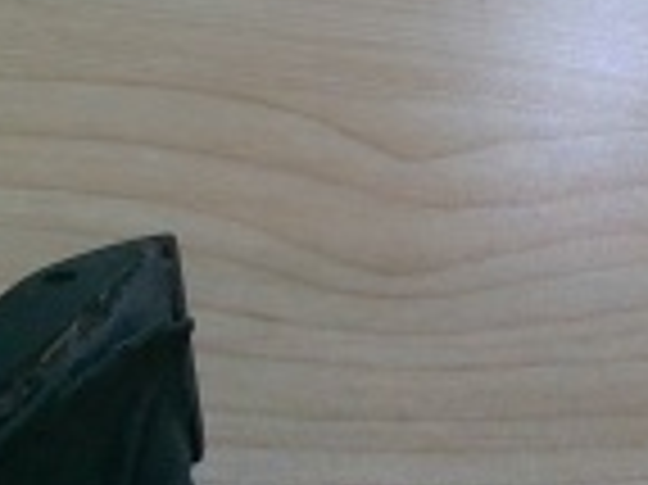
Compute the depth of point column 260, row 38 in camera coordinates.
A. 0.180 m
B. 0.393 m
A

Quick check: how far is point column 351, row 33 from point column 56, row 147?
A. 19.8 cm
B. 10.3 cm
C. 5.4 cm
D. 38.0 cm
C

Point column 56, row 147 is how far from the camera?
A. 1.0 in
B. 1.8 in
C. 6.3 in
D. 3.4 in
C

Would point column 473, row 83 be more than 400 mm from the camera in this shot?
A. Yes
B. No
B

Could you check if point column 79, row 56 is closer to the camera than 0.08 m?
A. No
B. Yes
A

